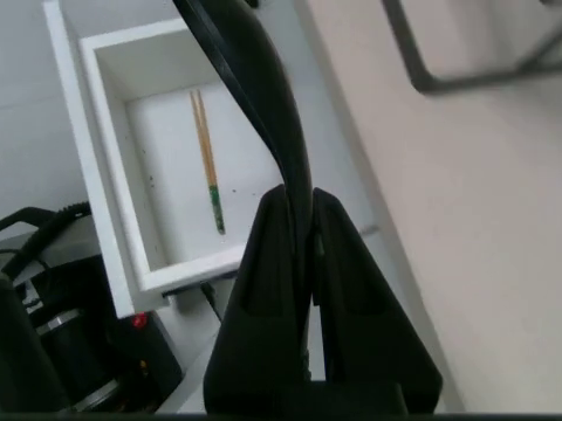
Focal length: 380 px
The front-to-back separation from point <438, 73> back to point <29, 275> is 19.2 in.
Point <177, 130> appears at a camera distance of 23.6 in.
From the viewpoint of this photo, point <120, 333> is 26.5 in away.
Ranking point <201, 266> and point <43, 153> by depth, the farther comes out as point <43, 153>.
The distance from the camera to point <399, 140> is 6.7 in.
